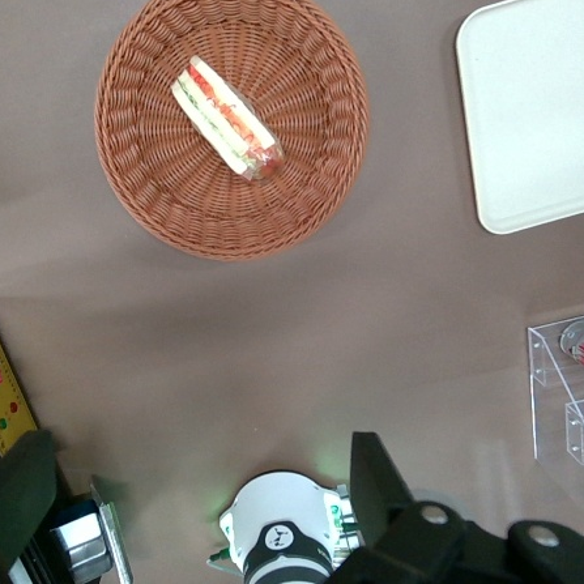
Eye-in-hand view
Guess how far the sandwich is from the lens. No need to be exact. Roughly 499 mm from the viewpoint.
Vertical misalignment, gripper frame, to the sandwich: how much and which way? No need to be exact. You need 152 mm up.
